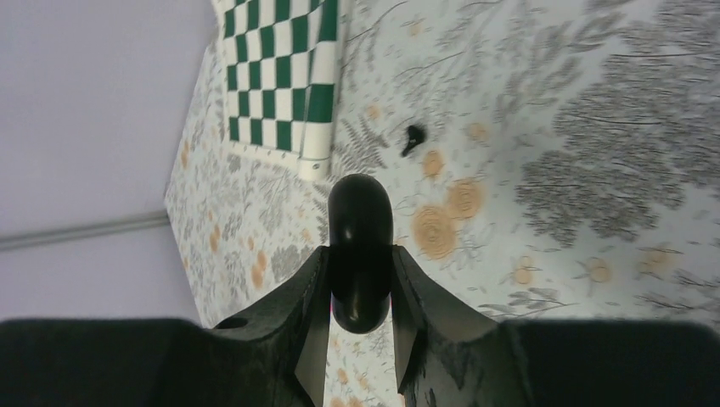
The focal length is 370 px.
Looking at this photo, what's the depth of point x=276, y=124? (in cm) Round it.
That's 46 centimetres.
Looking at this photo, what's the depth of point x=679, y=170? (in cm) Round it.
That's 18 centimetres.
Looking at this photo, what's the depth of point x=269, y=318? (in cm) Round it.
That's 8 centimetres.
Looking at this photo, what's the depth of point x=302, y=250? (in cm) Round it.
That's 46 centimetres.
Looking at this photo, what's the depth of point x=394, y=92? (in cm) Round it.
That's 31 centimetres.
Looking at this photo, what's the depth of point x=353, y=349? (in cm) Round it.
That's 41 centimetres.
